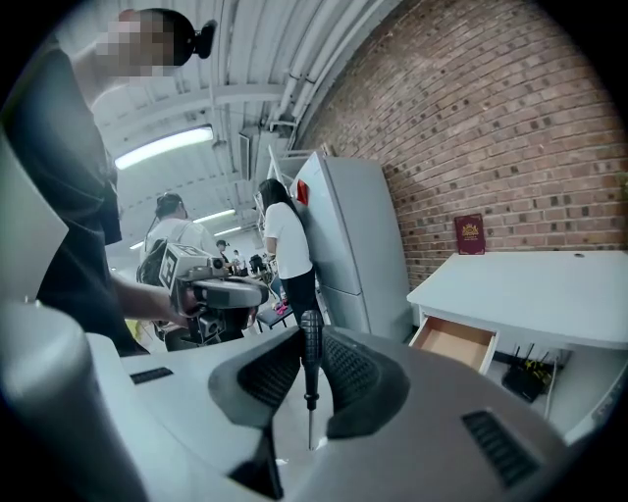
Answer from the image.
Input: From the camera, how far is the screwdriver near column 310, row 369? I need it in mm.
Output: 98
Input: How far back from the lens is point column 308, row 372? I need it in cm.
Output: 9.8
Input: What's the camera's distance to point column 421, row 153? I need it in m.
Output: 0.701
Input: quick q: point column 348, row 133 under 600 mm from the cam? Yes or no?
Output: no
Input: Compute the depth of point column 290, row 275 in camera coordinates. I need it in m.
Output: 0.941
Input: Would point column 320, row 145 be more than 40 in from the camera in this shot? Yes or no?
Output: yes
